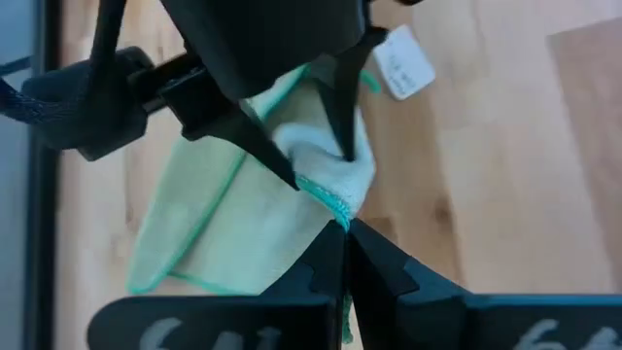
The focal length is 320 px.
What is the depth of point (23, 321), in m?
0.32
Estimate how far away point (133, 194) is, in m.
0.32
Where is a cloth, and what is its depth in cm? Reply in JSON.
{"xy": [229, 227], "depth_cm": 27.6}
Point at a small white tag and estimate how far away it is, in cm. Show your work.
Position in the image: (406, 69)
Endpoints: (382, 74), (421, 50)
Apparent size = √((421 − 382)² + (74 − 50)²) = 46 px
Real size ≈ 3.6 cm
Depth = focal length × real size ÷ apparent size = 320 × 3.6 ÷ 46 = 25.0 cm
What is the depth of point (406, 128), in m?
0.25
